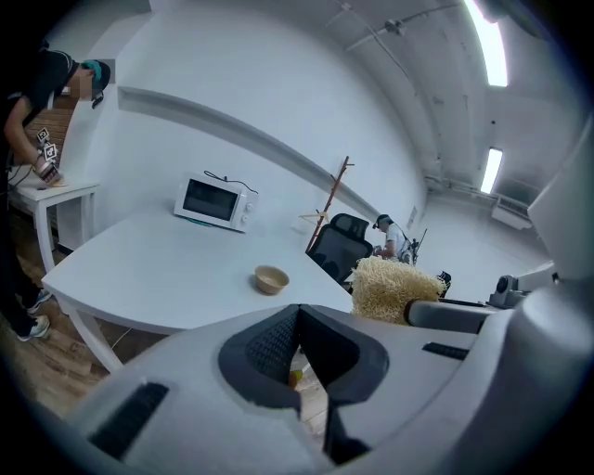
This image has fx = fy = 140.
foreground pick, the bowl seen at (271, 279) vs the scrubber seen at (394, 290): The scrubber
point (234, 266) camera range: 19 in
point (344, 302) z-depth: 21 in
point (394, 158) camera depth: 69 in
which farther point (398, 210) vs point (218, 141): Point (398, 210)
